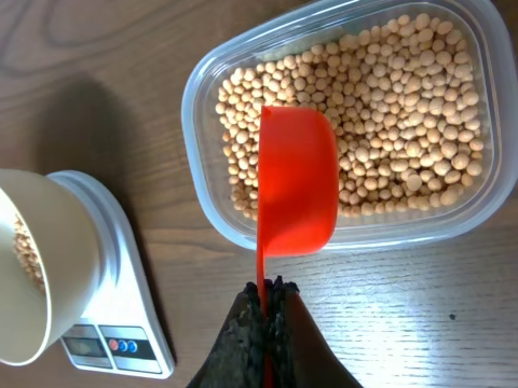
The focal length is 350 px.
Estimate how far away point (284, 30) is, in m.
0.173
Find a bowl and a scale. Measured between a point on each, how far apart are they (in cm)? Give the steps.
Bowl: at (15, 319), depth ≈ 32.7 cm
Scale: at (113, 343), depth ≈ 35.8 cm
Gap in the image plane ≈ 8.8 cm
Depth gap = 35.8 - 32.7 = 3.1 cm
Straight-line distance = √(gap in the image plane² + depth gap²) = √(8.8² + 3.1²) = 9.3 cm
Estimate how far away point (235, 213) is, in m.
0.209
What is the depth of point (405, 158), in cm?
18.1
